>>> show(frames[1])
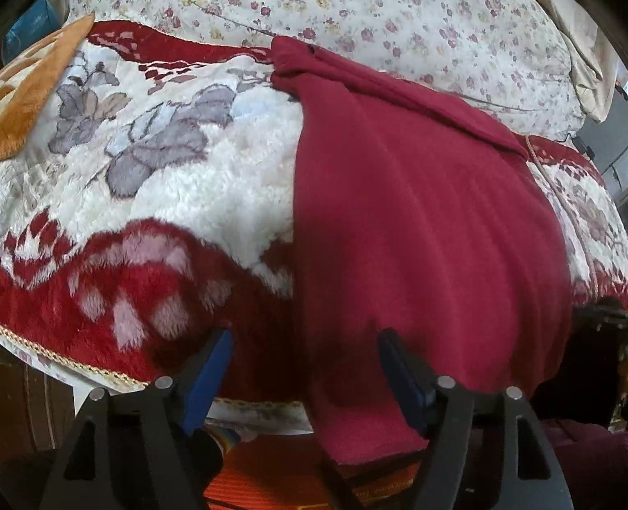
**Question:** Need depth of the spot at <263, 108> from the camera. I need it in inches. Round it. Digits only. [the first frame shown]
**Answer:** 7

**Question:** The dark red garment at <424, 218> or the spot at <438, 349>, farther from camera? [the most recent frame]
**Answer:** dark red garment at <424, 218>

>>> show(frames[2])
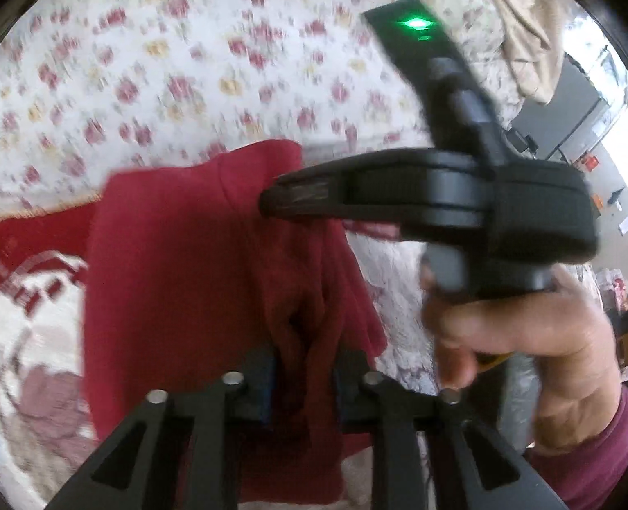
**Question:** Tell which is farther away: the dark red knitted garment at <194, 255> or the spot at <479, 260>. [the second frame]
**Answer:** dark red knitted garment at <194, 255>

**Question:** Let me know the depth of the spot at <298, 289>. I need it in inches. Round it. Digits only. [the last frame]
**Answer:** 5

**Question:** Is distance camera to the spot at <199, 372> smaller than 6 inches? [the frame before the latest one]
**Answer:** Yes.

